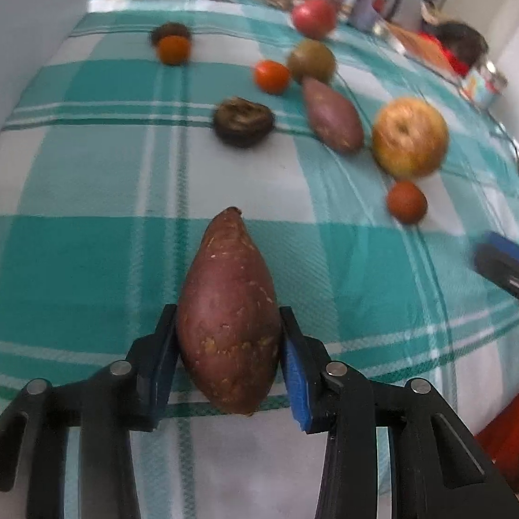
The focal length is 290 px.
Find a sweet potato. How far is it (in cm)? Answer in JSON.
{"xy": [228, 312], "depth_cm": 9.5}
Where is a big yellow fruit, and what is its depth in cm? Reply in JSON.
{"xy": [410, 131], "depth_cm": 16.7}
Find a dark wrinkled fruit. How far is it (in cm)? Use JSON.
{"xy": [241, 122], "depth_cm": 17.1}
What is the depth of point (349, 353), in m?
0.131
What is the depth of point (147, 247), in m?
0.142
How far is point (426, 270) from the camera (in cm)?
16.6
